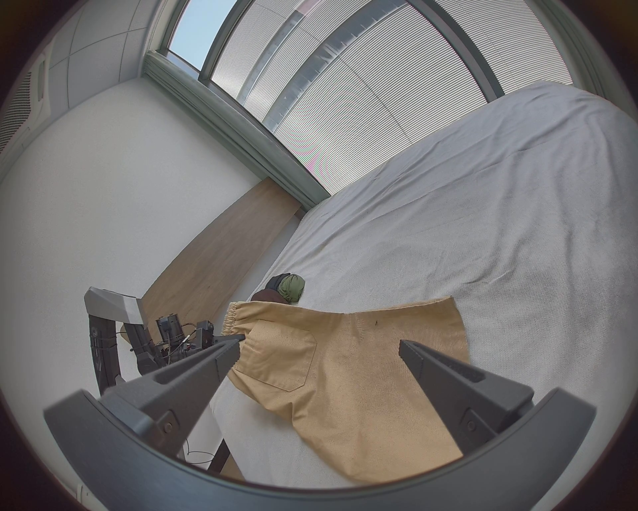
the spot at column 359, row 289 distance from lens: 0.382 meters
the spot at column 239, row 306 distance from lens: 0.356 meters
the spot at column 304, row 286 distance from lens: 0.594 meters
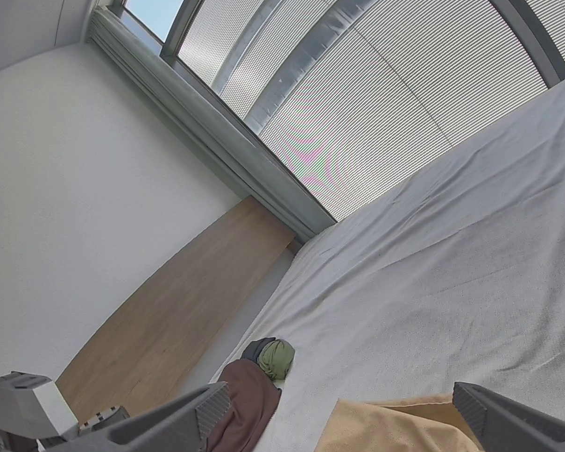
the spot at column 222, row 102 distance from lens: 1.531 meters
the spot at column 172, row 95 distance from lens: 1.418 meters
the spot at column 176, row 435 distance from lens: 0.054 meters
